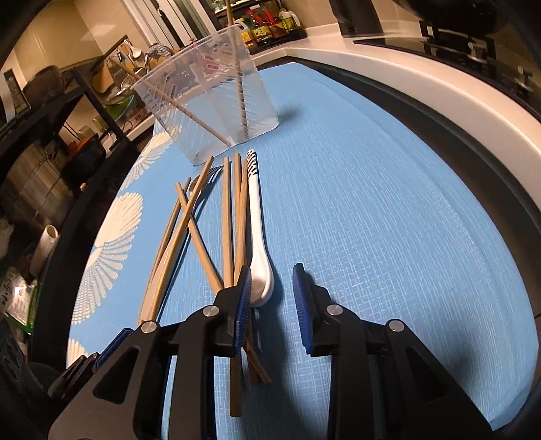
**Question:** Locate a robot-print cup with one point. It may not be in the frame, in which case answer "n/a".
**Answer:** n/a

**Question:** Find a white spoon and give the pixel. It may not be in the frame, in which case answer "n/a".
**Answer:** (258,244)

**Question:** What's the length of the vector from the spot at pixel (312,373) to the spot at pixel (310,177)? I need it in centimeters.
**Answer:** 14.9 cm

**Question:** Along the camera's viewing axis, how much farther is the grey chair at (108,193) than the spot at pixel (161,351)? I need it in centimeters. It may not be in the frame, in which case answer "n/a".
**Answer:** n/a

